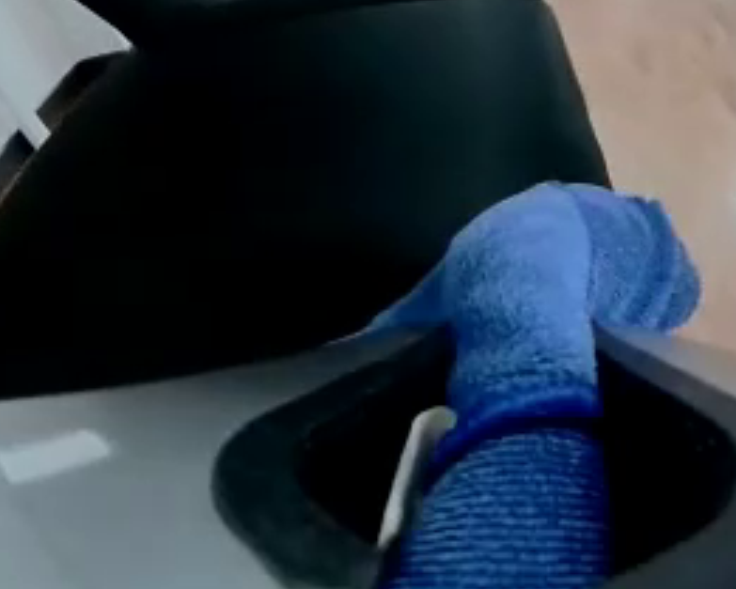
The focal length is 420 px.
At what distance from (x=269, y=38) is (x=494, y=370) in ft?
1.252

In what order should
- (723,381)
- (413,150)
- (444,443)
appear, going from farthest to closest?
(413,150) > (444,443) > (723,381)

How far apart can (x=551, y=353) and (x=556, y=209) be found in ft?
0.151

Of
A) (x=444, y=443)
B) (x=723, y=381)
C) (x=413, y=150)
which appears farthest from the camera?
(x=413, y=150)

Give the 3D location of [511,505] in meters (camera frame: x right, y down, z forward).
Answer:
(0.023, 0.040, 0.079)

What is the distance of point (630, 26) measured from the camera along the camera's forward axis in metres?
0.858

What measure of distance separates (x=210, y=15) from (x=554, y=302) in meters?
0.439

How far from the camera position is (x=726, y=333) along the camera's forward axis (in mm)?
503

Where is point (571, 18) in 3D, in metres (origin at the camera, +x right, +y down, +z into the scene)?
(0.555, -0.775, 0.947)

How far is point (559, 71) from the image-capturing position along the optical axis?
0.234 metres

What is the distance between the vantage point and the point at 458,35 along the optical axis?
28.2 cm

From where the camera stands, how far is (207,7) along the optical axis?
36.5 cm

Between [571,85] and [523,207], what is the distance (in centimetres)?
17.7

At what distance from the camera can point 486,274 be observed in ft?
0.337

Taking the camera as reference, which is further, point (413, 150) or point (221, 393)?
point (413, 150)

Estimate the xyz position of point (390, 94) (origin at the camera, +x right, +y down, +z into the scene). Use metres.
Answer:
(0.009, -0.132, 0.272)

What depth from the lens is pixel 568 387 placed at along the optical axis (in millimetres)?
80

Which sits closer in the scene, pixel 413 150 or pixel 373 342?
pixel 373 342

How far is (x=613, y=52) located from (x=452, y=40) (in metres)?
0.875

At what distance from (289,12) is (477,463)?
1.352 ft

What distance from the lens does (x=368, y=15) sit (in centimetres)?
32.9

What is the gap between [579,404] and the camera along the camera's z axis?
8.1cm
